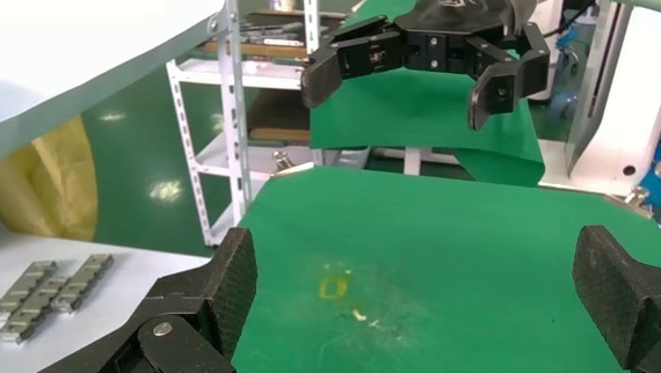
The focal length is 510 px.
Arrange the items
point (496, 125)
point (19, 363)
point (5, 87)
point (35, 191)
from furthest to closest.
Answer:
point (496, 125) → point (35, 191) → point (19, 363) → point (5, 87)

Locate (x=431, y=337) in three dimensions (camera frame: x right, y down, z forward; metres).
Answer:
(0.112, 0.167, 0.541)

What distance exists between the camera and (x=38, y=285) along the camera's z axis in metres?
0.789

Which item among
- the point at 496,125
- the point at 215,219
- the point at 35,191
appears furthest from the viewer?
the point at 215,219

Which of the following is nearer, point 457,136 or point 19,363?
point 19,363

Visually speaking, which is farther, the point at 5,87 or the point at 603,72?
the point at 603,72

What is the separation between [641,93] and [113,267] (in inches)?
72.32

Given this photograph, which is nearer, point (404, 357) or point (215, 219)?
point (404, 357)

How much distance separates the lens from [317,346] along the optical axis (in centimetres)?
53.2

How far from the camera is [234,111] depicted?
72.1cm

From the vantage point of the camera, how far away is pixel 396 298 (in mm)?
595

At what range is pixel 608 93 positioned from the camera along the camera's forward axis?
183.2cm

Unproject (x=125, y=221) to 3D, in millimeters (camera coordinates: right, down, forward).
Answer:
(-833, 148, 2150)

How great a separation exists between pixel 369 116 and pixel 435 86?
21.1 cm

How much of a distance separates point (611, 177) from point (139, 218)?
1955 millimetres

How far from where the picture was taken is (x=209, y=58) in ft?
6.125

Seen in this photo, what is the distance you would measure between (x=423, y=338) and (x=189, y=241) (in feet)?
5.362

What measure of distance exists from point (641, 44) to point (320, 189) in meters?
1.524

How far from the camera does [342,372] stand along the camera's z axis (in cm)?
50.1

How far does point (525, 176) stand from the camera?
1408mm

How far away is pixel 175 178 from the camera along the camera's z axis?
96.51 inches

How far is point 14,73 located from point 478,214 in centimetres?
59.1

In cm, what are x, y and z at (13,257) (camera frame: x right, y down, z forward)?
(-51.9, 11.9, 87.4)
